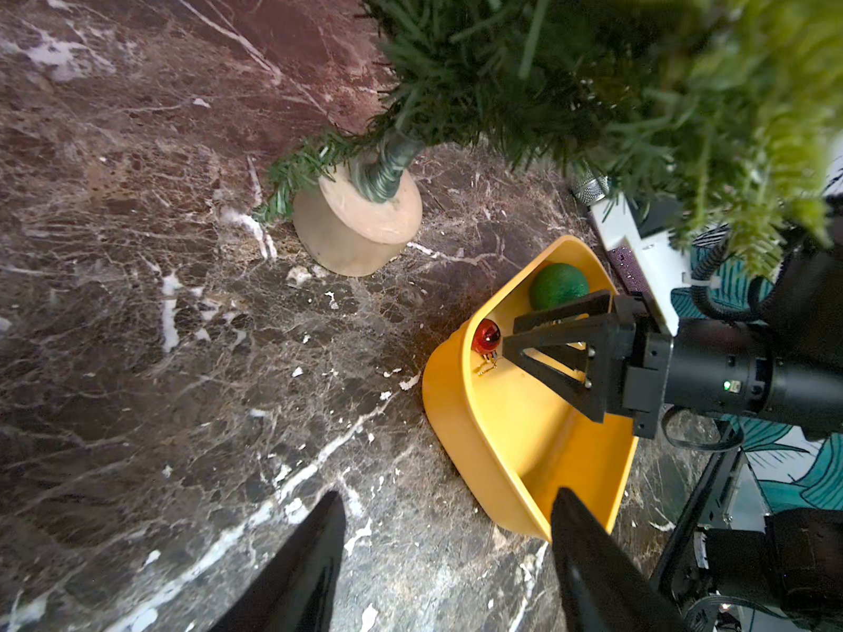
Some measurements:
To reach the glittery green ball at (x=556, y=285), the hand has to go right.
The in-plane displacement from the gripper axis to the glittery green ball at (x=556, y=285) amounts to 10.3 centimeters right and 4.4 centimeters down.
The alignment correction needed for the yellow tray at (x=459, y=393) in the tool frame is 0.7 centimeters right and 4.3 centimeters down.
